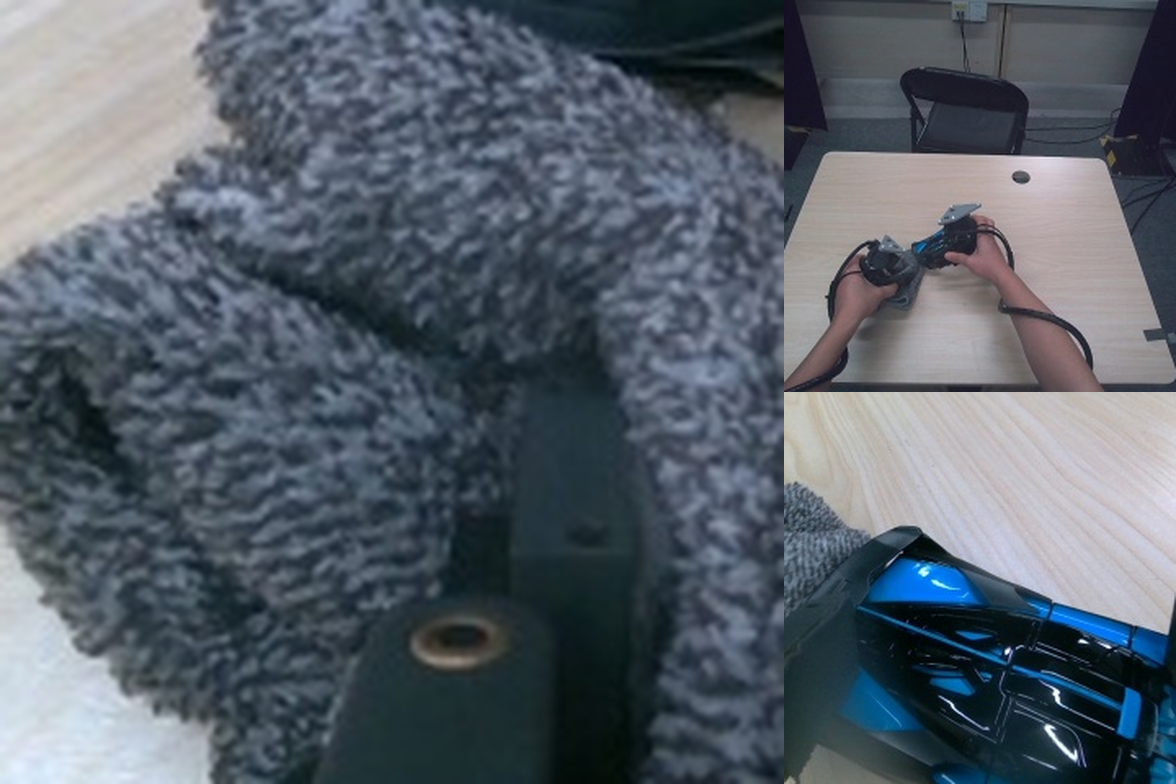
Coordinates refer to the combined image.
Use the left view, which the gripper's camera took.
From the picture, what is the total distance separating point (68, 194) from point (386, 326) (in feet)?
0.20

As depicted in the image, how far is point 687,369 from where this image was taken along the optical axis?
0.258 ft

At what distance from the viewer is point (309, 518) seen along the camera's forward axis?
0.09 metres

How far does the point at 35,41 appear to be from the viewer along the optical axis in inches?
5.69

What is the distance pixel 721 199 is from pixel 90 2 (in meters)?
0.09

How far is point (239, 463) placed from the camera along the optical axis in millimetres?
87

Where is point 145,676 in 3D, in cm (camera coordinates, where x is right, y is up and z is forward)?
(-1.9, -2.2, 9.7)

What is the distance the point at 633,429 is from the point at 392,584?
2.1 centimetres

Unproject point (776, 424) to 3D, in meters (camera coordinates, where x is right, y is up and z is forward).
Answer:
(0.026, -0.002, 0.079)

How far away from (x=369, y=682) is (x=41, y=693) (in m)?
0.07

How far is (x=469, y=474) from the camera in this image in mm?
88

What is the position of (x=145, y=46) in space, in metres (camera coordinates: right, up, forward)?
(-0.028, 0.040, 0.143)

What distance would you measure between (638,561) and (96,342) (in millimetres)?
42

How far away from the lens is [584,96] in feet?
0.29

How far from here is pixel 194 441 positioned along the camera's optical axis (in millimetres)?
88

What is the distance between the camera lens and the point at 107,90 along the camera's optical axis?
142mm

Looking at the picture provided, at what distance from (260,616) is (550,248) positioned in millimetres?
35

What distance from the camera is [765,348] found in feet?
0.27
